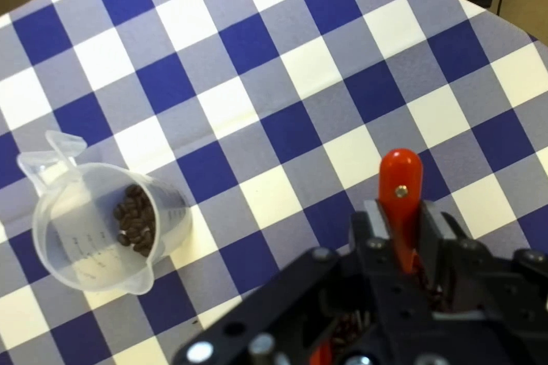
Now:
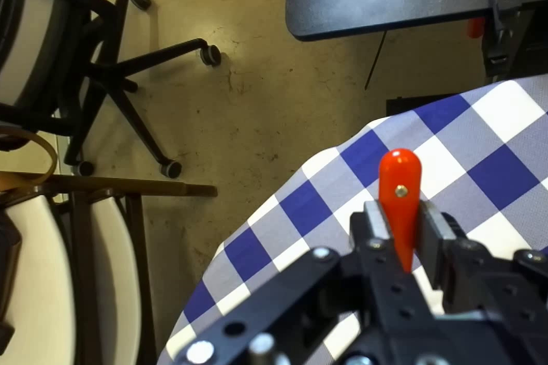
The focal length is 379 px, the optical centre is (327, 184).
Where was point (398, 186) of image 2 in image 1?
moved
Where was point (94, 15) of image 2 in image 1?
out of view
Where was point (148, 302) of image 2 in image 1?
out of view
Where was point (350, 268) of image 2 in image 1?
on the gripper
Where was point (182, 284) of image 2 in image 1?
out of view
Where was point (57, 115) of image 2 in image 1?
out of view
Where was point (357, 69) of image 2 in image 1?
out of view
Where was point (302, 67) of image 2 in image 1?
out of view
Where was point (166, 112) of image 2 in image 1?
out of view
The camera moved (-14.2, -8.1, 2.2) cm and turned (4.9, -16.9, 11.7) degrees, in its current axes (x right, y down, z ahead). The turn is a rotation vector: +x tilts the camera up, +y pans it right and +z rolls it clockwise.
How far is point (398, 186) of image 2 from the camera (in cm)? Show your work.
Match in image 1: it moved, so can't triangulate
Estimated depth ~ 15.8 cm
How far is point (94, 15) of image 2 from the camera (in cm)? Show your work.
Match in image 1: out of view, so can't triangulate
Estimated depth ~ 105.8 cm
